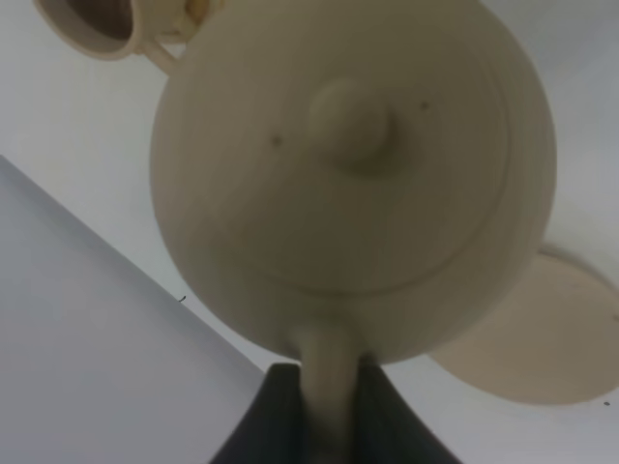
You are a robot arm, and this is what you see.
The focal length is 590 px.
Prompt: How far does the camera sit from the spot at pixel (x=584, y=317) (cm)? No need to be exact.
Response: about 26 cm

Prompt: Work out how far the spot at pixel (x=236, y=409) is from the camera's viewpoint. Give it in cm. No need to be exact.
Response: about 40 cm

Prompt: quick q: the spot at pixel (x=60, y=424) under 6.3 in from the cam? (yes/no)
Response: no

